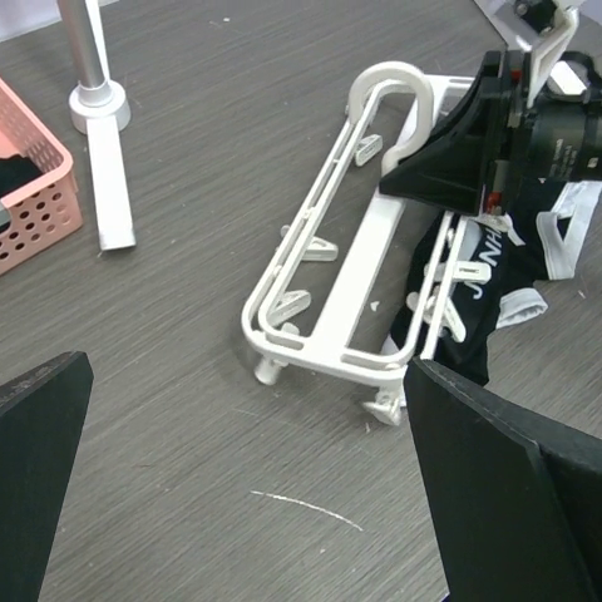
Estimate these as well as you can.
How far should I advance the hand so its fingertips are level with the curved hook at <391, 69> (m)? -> Still 0.401 meters.
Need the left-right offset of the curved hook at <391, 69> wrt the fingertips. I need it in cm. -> Something like 13.0 centimeters to the right.
